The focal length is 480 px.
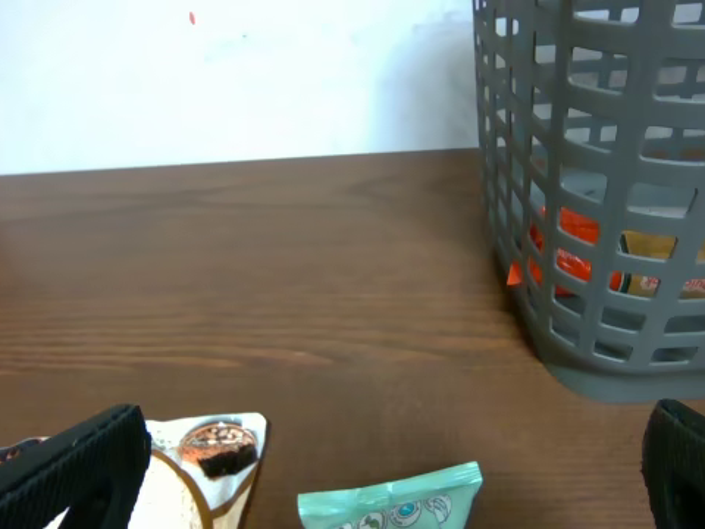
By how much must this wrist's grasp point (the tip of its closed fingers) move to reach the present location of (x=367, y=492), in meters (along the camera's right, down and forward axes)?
(0.004, 0.068, 0.116)

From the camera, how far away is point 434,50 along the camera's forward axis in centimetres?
52.9

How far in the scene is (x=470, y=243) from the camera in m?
0.423

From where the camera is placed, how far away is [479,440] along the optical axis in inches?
10.33

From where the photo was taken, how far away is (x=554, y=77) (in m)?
0.185

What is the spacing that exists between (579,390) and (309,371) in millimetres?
168

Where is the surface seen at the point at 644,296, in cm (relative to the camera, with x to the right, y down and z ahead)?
(13.6, 1.5, 21.6)

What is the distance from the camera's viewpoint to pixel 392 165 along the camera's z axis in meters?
0.569

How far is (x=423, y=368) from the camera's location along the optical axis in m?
0.308

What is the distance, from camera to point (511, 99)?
0.832ft

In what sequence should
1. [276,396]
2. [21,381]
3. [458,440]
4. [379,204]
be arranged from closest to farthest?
[458,440], [276,396], [21,381], [379,204]

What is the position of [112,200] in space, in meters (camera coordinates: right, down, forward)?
(-0.272, -0.072, 0.549)

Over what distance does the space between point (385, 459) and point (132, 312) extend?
23.6cm

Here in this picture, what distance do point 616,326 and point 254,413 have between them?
0.204 metres

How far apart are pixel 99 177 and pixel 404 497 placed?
22.33 inches

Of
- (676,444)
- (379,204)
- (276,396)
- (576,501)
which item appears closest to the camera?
(676,444)

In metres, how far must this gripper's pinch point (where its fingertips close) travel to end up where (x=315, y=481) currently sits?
0.176

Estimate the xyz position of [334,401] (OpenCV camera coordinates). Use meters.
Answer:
(-0.011, 0.084, 0.292)

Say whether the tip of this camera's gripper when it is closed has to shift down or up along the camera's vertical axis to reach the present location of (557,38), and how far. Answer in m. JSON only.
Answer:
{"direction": "up", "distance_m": 0.118}

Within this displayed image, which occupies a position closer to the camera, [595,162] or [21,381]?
[595,162]

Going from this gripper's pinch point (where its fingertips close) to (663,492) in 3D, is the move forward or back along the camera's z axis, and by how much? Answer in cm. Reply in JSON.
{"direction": "back", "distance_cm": 3.0}

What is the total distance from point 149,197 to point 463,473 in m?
0.470

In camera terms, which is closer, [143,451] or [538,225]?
[143,451]

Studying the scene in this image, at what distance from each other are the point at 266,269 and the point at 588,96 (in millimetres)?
297

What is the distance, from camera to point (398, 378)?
0.994 ft

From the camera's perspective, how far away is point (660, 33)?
0.471ft
